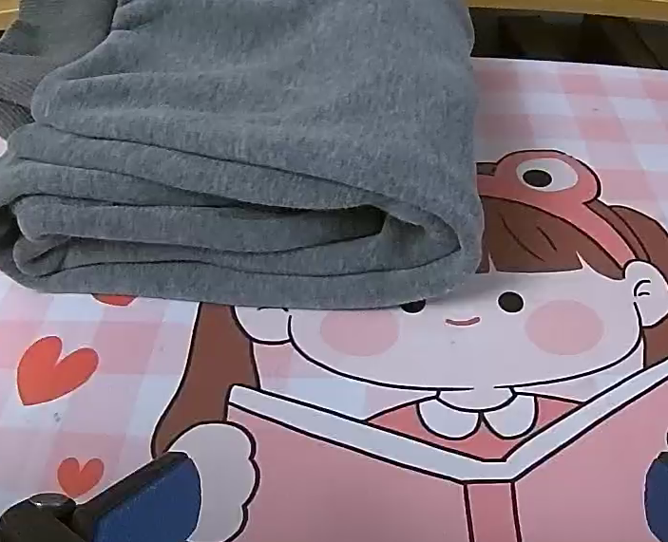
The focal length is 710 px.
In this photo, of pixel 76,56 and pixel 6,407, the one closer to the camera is pixel 6,407.
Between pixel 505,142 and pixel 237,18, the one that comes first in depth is pixel 237,18.
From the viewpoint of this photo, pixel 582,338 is 24.3 centimeters away.
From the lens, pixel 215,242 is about 25.3 centimeters away.
